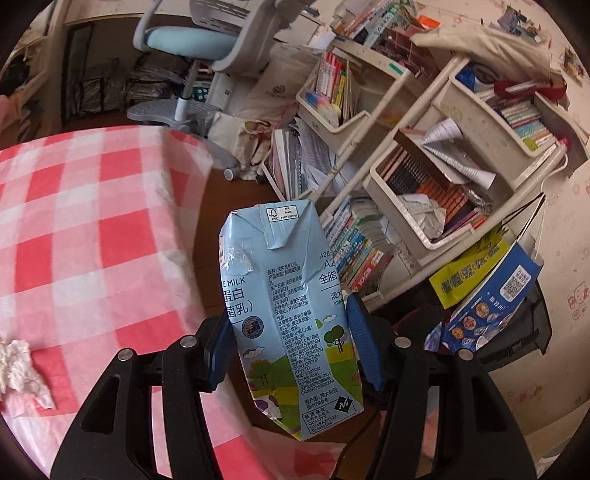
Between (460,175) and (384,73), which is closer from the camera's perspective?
(460,175)

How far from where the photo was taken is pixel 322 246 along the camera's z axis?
0.112m

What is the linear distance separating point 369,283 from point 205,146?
62.6 cm

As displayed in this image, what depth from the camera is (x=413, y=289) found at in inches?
27.30

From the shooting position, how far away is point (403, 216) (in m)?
0.458

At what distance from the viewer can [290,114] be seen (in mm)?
732

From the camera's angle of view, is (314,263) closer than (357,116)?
Yes

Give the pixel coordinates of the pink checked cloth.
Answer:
(92, 229)

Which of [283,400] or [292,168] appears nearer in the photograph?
[283,400]

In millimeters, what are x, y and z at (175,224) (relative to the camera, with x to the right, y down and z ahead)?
(-116, -16, 202)

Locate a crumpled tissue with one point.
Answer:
(18, 366)

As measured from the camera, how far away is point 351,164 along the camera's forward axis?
2.134 ft

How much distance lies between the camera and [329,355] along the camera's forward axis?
4.09 inches

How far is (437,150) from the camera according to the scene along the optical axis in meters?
0.404

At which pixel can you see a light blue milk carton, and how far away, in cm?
(288,307), 10.5 cm

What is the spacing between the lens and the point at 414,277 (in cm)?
50.5

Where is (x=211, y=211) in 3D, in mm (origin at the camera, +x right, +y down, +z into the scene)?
(-287, -100, 759)

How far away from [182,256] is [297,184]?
639 mm

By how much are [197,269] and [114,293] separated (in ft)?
1.637

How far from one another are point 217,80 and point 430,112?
3.091 ft
